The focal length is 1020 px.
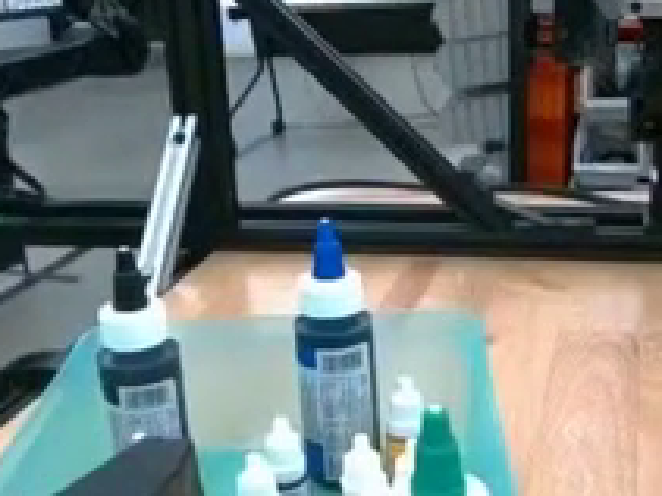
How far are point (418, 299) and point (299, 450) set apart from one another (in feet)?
0.84

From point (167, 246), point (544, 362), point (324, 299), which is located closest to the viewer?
point (324, 299)

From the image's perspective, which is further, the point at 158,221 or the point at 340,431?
the point at 158,221

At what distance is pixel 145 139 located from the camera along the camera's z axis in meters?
1.14

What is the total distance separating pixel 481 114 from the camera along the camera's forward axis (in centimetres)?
297.0

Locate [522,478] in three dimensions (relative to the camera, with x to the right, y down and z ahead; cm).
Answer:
(8.6, 10.4, 45.4)

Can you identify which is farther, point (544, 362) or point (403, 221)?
point (403, 221)

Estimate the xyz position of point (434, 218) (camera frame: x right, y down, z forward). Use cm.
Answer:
(8.1, -2.3, 79.4)

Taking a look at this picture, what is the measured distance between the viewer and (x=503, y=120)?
9.599ft

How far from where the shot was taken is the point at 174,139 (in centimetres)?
78.2

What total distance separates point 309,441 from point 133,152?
0.73 meters

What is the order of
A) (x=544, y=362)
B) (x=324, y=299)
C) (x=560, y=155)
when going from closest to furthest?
(x=324, y=299) → (x=544, y=362) → (x=560, y=155)

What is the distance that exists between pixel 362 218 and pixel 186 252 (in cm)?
14.1

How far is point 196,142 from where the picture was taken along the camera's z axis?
0.79 metres

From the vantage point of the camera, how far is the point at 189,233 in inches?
31.66

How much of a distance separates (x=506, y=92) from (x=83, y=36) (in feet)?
6.01

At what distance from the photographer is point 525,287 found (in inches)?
27.01

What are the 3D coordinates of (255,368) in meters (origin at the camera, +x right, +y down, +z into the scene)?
(-0.036, 0.059, 0.494)

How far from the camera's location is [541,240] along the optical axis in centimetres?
73.6

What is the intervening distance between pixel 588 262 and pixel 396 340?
1.012 ft

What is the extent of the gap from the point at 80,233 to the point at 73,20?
397 mm

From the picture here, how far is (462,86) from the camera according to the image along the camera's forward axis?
294.2 centimetres
